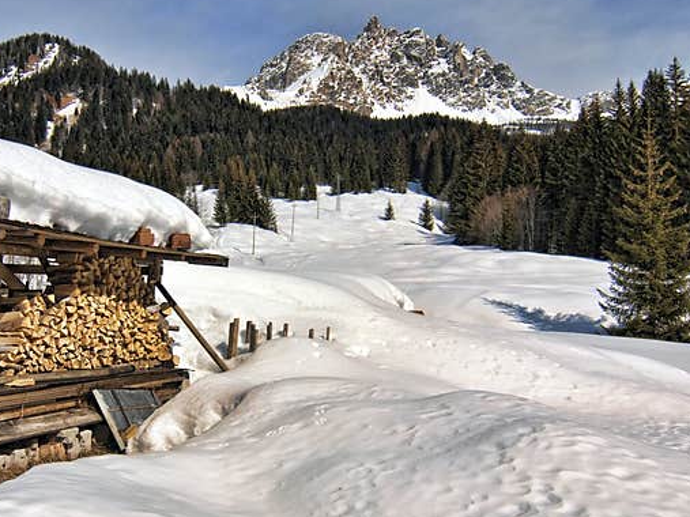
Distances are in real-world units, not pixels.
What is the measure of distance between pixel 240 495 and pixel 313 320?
14.5 m

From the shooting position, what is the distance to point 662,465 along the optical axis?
18.1ft

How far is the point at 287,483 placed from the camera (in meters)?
5.79

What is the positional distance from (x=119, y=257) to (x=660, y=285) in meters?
24.0

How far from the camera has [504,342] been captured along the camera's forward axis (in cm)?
1716

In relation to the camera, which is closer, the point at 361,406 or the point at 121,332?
the point at 361,406

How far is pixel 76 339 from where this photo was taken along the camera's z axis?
9951 mm

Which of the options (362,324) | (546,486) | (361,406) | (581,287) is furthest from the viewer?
(581,287)

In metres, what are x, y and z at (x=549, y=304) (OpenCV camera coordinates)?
(10.49, 2.56, 34.59)

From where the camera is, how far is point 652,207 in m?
30.8

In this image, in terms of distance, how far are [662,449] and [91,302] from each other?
8.53 meters

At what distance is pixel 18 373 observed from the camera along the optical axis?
870cm

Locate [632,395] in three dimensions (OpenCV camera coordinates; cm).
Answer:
(519, 257, 1218)

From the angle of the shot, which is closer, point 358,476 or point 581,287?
point 358,476

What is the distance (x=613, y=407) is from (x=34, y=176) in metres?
10.3

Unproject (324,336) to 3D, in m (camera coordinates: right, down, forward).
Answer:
(-0.64, 2.33, 18.21)

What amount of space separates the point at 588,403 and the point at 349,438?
6.99 m

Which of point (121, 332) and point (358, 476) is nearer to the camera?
point (358, 476)

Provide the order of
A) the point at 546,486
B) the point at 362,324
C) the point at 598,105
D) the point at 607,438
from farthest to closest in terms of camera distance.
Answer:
the point at 598,105 → the point at 362,324 → the point at 607,438 → the point at 546,486

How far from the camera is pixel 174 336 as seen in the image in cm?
1890

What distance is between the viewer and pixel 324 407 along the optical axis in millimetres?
7921

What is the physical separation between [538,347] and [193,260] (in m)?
10.0

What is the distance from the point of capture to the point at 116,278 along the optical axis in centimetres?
1123
